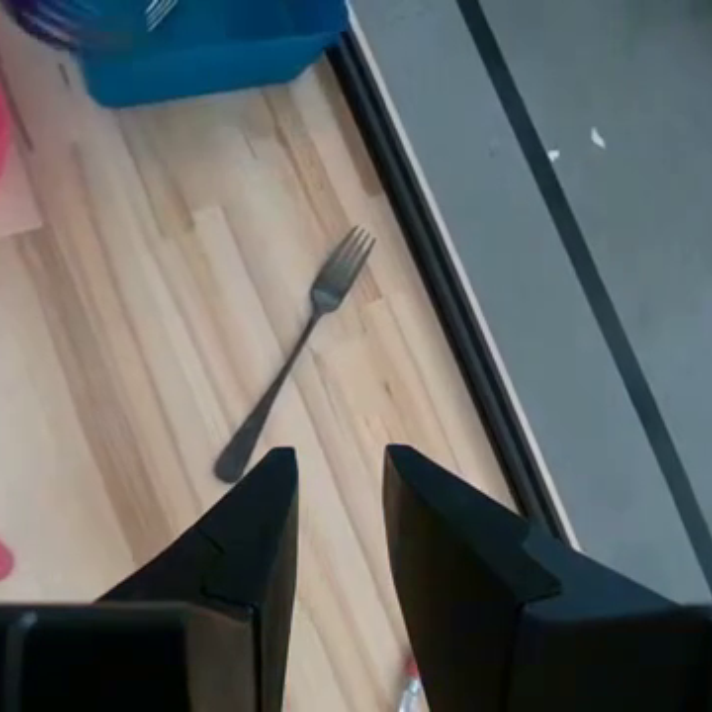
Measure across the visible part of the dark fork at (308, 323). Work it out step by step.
Real size ≈ 21.6 cm
Opposite edges: (219, 477), (364, 230)
Apparent size = √((364 - 219)² + (477 - 230)²) = 286 px
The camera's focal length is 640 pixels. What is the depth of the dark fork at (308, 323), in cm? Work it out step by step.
Depth = focal length × real size / apparent size = 640 × 21.6 / 286 = 48.3 cm
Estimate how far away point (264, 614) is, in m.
0.07
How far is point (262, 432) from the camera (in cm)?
44.0
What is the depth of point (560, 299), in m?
1.60
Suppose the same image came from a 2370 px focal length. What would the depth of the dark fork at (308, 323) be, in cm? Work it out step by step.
Depth = focal length × real size / apparent size = 2370 × 21.6 / 286 = 179.0 cm
